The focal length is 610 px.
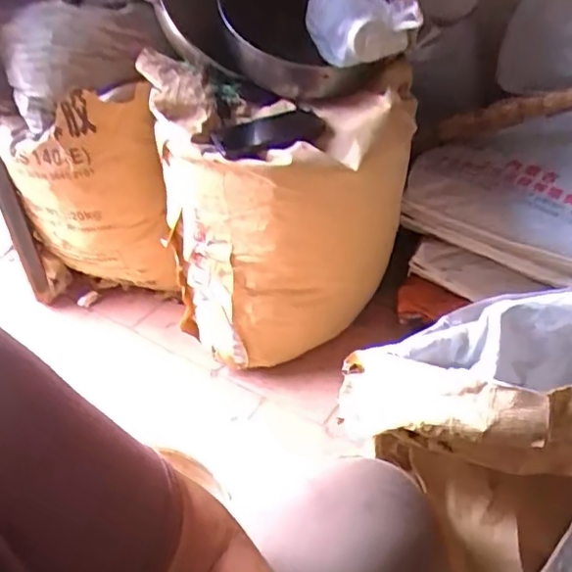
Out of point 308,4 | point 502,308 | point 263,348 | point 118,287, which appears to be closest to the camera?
point 502,308

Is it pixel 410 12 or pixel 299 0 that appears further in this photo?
pixel 299 0

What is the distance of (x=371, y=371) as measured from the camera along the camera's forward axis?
54.6cm

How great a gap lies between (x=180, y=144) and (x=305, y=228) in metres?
0.210

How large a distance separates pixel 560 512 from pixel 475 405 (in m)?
0.143

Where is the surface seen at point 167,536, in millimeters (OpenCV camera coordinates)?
(-65, 137, 332)

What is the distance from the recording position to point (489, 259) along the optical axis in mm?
1041

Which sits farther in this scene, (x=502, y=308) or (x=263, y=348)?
(x=263, y=348)

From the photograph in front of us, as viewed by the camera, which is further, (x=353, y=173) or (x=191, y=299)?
(x=191, y=299)

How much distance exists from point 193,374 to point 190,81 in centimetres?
53.6

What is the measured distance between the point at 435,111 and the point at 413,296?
33.7 cm

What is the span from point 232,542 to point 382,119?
0.596 metres

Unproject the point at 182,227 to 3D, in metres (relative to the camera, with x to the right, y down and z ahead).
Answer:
(-0.160, -0.090, 0.941)

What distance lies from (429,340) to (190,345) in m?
0.606

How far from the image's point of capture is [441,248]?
42.86 inches

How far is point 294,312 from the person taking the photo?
1010 mm

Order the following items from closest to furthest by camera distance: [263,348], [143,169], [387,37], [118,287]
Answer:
[387,37], [143,169], [263,348], [118,287]

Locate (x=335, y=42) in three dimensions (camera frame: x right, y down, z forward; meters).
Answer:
(0.063, -0.308, 0.767)

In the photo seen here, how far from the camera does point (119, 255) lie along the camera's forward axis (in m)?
1.075

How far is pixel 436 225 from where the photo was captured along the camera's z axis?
3.444ft

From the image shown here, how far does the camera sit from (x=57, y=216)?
101.7cm

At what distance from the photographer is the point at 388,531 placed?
0.395 m

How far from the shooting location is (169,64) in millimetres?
801
